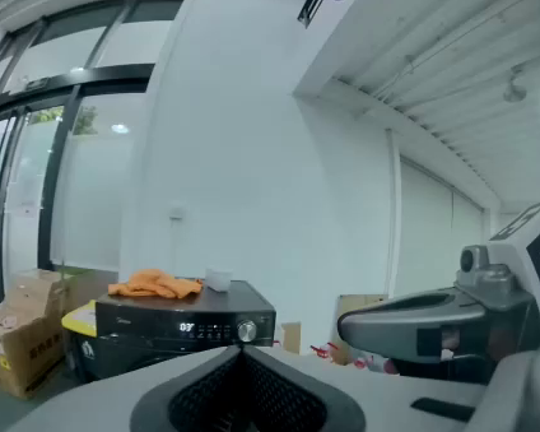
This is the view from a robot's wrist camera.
Prompt: Is the separation between point (313, 255) and the camera under 0.9 m? Return a boolean.
Response: False

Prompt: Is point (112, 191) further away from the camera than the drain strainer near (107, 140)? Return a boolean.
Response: No drain strainer in view

Prompt: Point to a dial, then give the depth in metres.
Response: (246, 331), 0.52 m

